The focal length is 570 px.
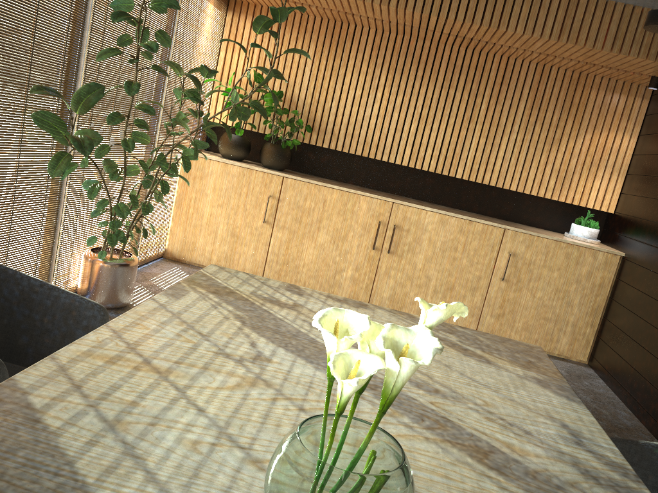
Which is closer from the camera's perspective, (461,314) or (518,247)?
(461,314)

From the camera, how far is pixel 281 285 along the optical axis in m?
3.01

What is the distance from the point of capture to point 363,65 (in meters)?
6.57

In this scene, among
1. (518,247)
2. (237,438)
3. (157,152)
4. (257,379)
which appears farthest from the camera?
(518,247)

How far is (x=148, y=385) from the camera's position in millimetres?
1638

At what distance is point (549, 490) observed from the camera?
5.12 ft

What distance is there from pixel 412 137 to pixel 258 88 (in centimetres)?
289

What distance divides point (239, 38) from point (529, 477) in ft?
20.3

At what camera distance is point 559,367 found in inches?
231

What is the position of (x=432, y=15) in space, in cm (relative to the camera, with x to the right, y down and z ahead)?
(97, -217, 533)

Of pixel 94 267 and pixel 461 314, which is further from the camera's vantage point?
pixel 94 267

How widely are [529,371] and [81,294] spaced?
3557mm

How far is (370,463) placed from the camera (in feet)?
3.63

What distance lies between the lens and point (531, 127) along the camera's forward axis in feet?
21.2

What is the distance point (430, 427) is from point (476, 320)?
15.3 ft

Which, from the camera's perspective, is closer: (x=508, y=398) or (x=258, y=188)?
(x=508, y=398)

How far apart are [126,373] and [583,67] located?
5.90 m

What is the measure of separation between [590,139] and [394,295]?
9.23 ft

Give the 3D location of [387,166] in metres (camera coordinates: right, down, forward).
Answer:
(0.71, -0.97, 6.92)

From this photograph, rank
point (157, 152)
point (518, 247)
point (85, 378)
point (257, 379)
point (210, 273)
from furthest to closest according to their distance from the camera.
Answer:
1. point (518, 247)
2. point (157, 152)
3. point (210, 273)
4. point (257, 379)
5. point (85, 378)

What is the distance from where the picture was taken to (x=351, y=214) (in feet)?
20.5

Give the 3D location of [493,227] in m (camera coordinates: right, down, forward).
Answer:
(1.75, -0.20, 6.09)

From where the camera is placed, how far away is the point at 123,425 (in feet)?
4.63
